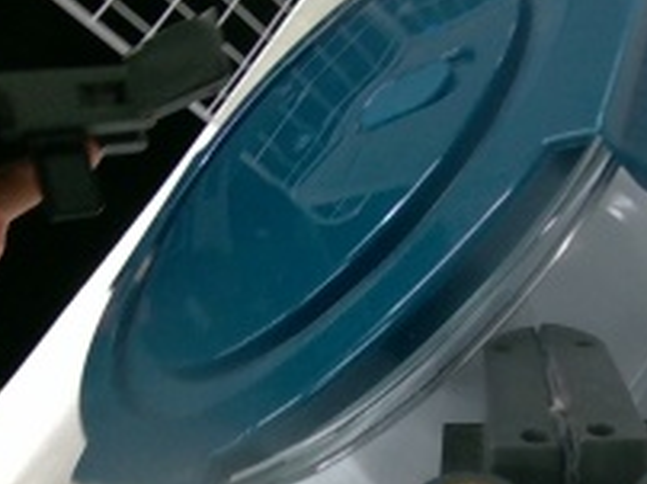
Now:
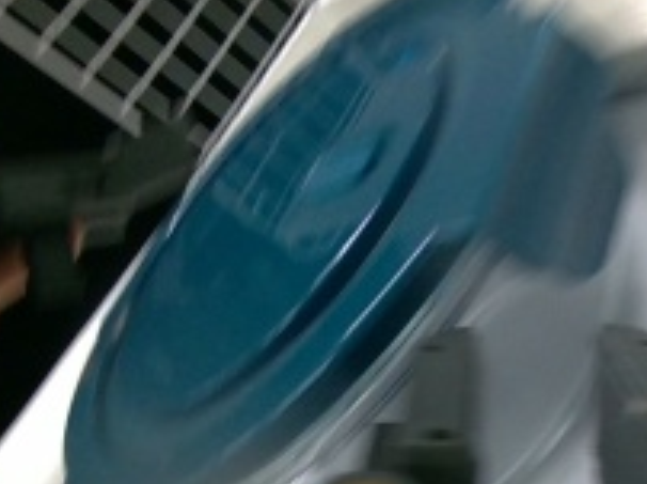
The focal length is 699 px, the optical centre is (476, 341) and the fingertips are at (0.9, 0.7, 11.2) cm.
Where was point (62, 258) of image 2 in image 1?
[79, 165]
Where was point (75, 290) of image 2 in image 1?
[93, 199]
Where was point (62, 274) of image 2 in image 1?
[79, 181]
